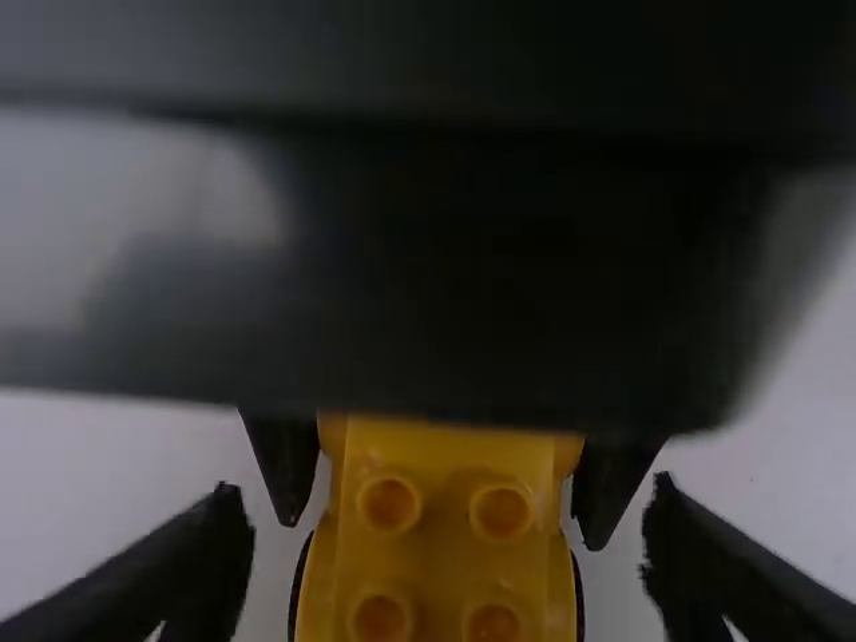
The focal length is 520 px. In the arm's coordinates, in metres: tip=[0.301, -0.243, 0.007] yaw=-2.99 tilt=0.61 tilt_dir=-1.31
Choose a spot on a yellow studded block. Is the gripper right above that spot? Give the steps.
Yellow studded block: pixel (438, 545)
Where the gripper would land: (442, 515)
Error right in the image ≈ 0.001 m
Error up in the image ≈ -0.003 m
Image right, in the arm's axes = (cos(yaw), sin(yaw)) = (cos(-2.99), sin(-2.99)) = (-0.989, -0.151)
Image up, in the arm's axes = (-sin(yaw), cos(yaw)) = (0.151, -0.989)
Move = error right × image right + error up × image up = 0.001 × (-0.989, -0.151) + (-0.003) × (0.151, -0.989) = (-0.001, 0.003) m
New position = tip + move = (0.301, -0.243) + (-0.001, 0.003) = (0.300, -0.240) m
Length of the move = √((-0.001)² + 0.003²) = 0.003 m
Lined up (within 0.02 m)? 0.003 < 0.02, so yes
